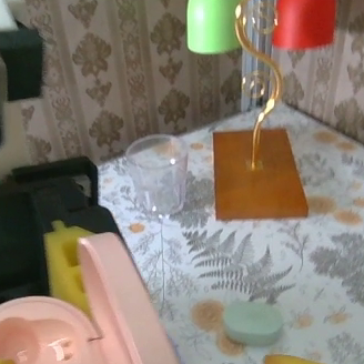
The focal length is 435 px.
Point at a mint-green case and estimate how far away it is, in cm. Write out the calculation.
Position in the image: (254, 322)
Edge pixels: (223, 323), (283, 323)
Span in the image = 283 − 223 = 60 px
Actual span ≈ 5.9 cm
Distance from the camera = focal length × actual span ÷ span in the image = 435 × 5.9 ÷ 60 = 42.8 cm
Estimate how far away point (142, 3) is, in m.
0.705
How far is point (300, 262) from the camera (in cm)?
51.8
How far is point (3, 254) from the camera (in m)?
0.170
